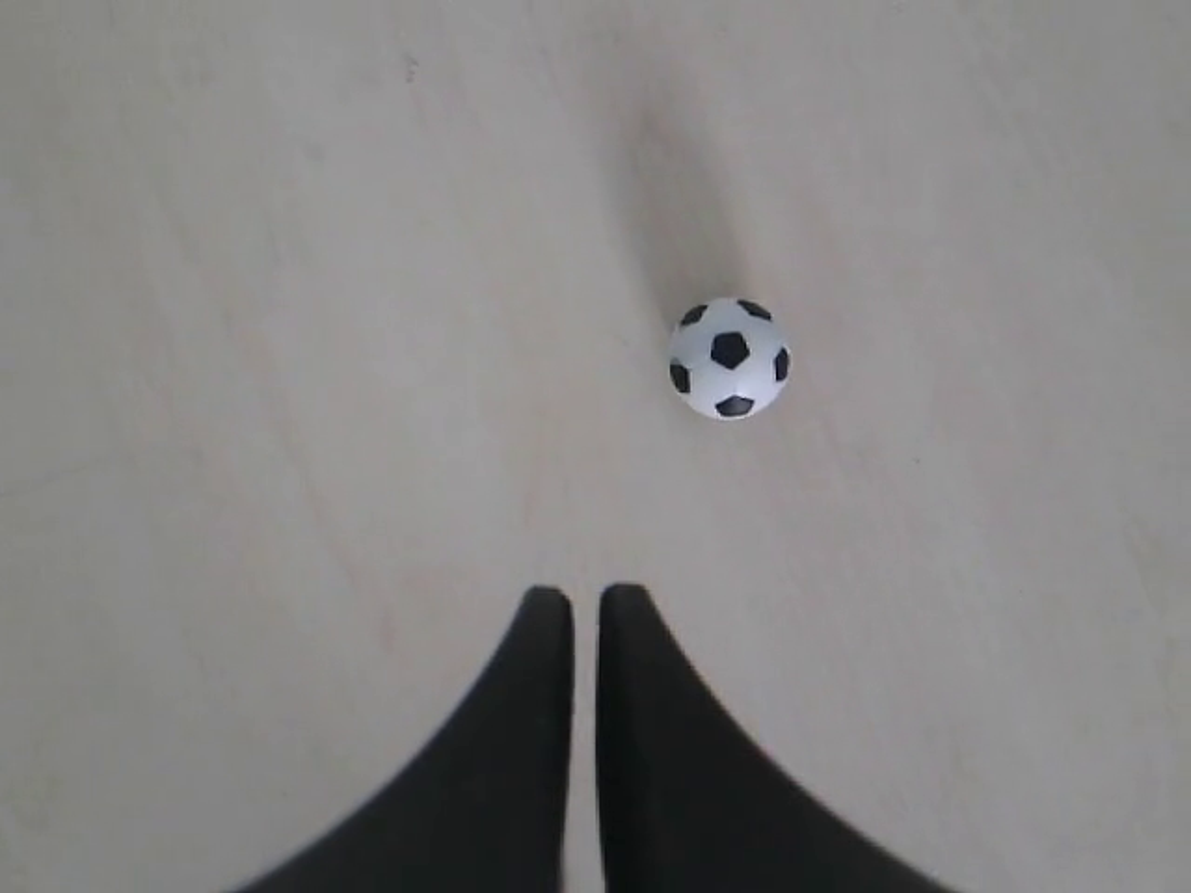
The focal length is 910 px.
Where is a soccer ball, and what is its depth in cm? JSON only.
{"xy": [730, 354], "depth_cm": 24.9}
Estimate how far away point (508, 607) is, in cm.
28.8
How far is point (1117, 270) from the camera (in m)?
0.279
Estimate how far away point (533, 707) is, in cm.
8.6
